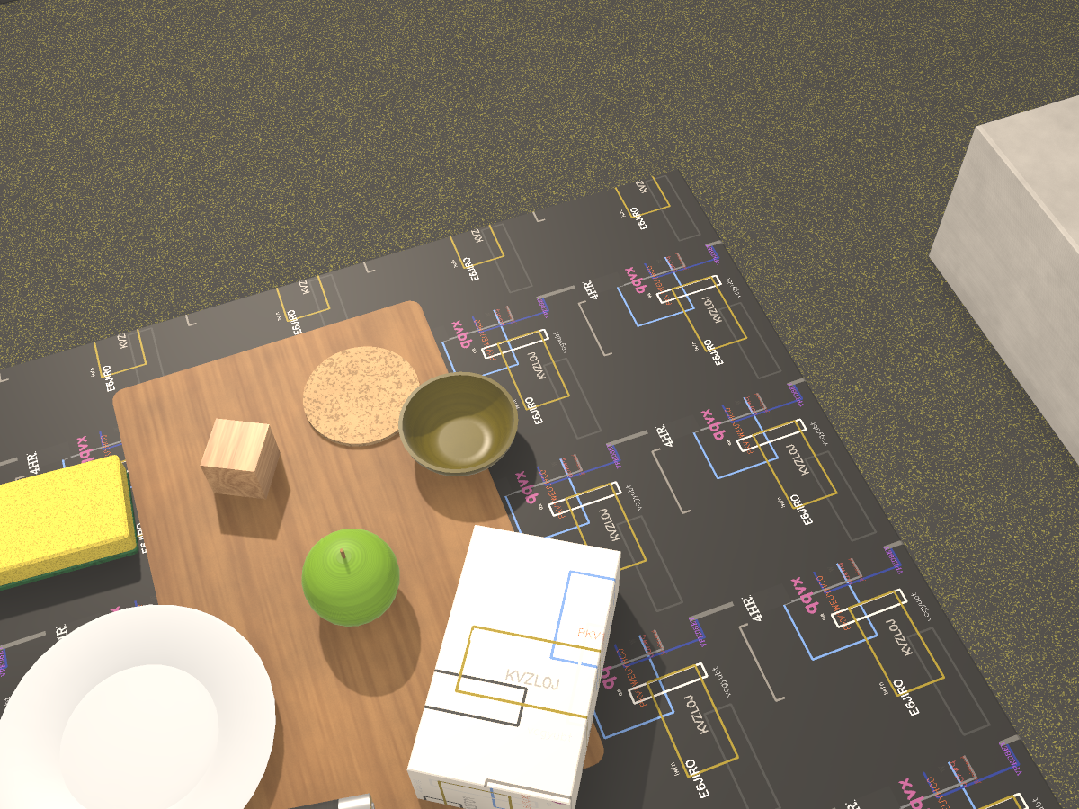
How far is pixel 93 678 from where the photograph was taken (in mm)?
852

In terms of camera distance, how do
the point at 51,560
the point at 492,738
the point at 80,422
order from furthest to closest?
the point at 80,422 → the point at 51,560 → the point at 492,738

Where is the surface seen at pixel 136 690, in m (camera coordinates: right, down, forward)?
(-0.275, 0.195, 0.848)

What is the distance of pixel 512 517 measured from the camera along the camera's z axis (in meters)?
0.920

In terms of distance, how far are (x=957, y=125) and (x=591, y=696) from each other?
1.495 meters

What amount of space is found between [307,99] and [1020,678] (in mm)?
1387

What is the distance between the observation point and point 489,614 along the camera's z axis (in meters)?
0.810

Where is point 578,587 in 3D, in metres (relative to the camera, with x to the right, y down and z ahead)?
(0.026, 0.120, 0.819)

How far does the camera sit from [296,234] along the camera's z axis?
189.0 centimetres

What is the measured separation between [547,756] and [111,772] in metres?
0.294

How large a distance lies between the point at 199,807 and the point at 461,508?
10.76 inches

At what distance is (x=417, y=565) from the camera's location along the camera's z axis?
899mm

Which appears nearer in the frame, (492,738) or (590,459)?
(492,738)

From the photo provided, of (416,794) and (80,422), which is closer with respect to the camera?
(416,794)

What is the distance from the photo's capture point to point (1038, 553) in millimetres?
1565

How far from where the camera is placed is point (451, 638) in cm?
80.2

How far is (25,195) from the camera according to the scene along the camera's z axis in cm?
194.8
